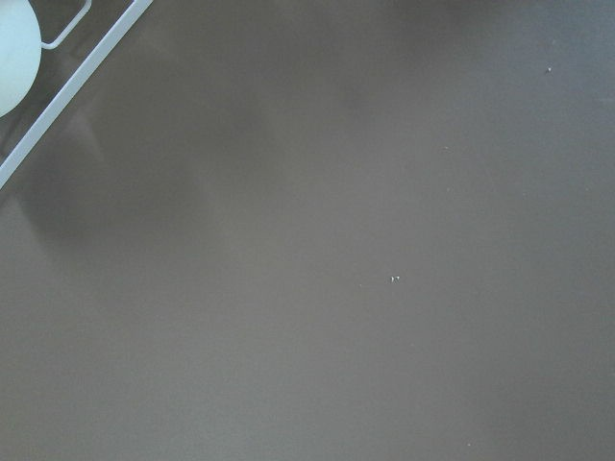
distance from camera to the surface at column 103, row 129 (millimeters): 314
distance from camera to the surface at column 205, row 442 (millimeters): 326
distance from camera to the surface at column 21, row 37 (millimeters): 217
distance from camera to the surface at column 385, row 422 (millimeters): 321
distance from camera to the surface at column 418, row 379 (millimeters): 319
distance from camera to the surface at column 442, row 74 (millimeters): 306
